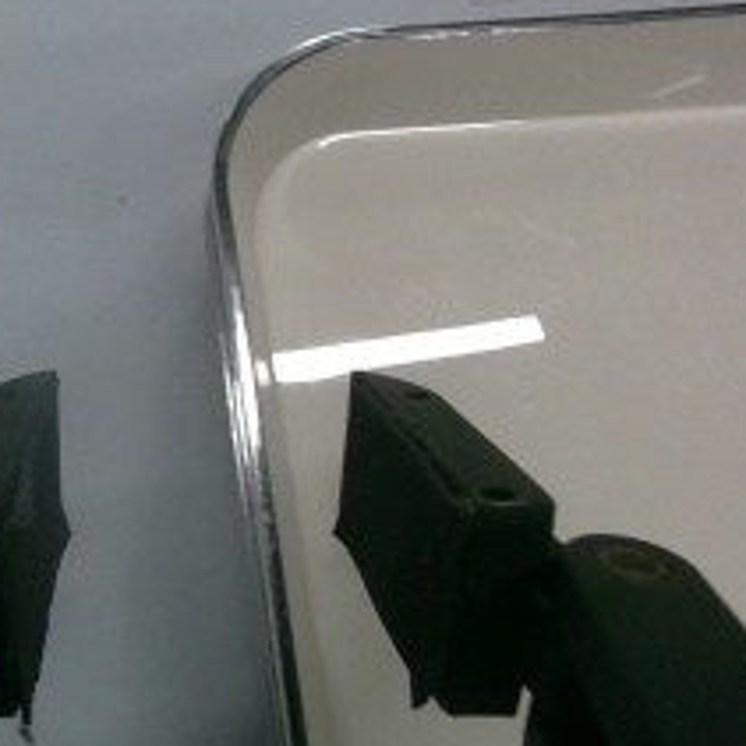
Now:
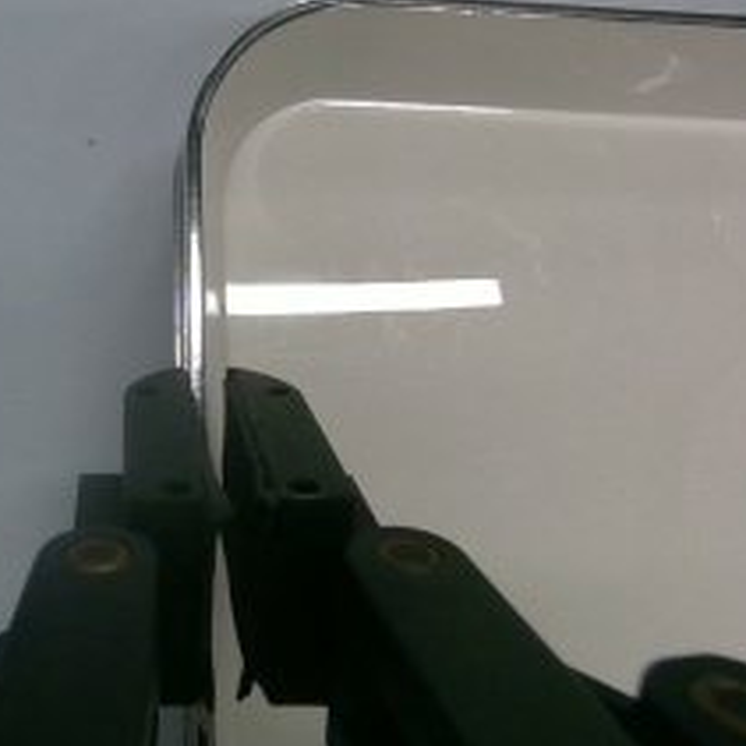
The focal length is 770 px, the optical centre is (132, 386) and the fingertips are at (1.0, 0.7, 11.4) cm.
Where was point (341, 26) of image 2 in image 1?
[346, 63]
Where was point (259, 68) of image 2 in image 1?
[273, 111]
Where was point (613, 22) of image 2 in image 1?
[611, 26]
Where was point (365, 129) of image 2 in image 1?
[384, 156]
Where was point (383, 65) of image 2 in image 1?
[391, 93]
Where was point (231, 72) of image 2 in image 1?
[248, 115]
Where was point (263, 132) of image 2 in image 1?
[284, 171]
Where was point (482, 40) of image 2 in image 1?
[486, 60]
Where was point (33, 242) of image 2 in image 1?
[76, 300]
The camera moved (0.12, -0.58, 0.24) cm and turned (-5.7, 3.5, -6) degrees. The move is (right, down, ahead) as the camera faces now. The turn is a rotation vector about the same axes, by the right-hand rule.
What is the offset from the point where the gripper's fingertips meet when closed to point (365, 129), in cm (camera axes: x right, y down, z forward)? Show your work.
In image 1: (384, 156)
Lens distortion: small
With the camera's turn undone = (384, 156) rotated by (5.7, -3.5, 6) degrees = (367, 101)
Shift in y = 101 - 129 = -28 px
Pixels from centre = 101 - 386 = -285 px
Depth = (focal length · move down - pixels from centre · move ahead) / shift = (770 · (-0.58) - (-285) · 0.24) / (-28) = (-446.6 - (-68.4)) / (-28) = -378.2 / (-28) = 13.5 cm
Right of the camera = (x - centre x) · depth / focal length = (365 - 132) · 13.5 / 770 = 4.1 cm
Down from the camera = (y - centre y) · depth / focal length = (129 - 386) · 13.5 / 770 = -4.5 cm
Offset = (right, down, depth) - fingertips = (4.1, -4.5, 13.5) - (1.0, 0.7, 11.4) = (3.1, -5.2, 2.1) cm
Would the fingertips close on that exact spot? no
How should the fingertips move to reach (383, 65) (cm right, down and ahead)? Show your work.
In image 1: (391, 93)
Lens distortion: small
With the camera's turn undone = (391, 93) rotated by (5.7, -3.5, 6) degrees = (383, 36)
Shift in y = 36 - 65 = -29 px
Pixels from centre = 36 - 386 = -350 px
Depth = (focal length · move down - pixels from centre · move ahead) / shift = (770 · (-0.58) - (-350) · 0.24) / (-29) = (-446.6 - (-84)) / (-29) = -362.6 / (-29) = 12.5 cm
Right of the camera = (x - centre x) · depth / focal length = (383 - 132) · 12.5 / 770 = 4.1 cm
Down from the camera = (y - centre y) · depth / focal length = (65 - 386) · 12.5 / 770 = -5.2 cm
Offset = (right, down, depth) - fingertips = (4.1, -5.2, 12.5) - (1.0, 0.7, 11.4) = (3.1, -5.9, 1.1) cm
Would the fingertips close on that exact spot? no
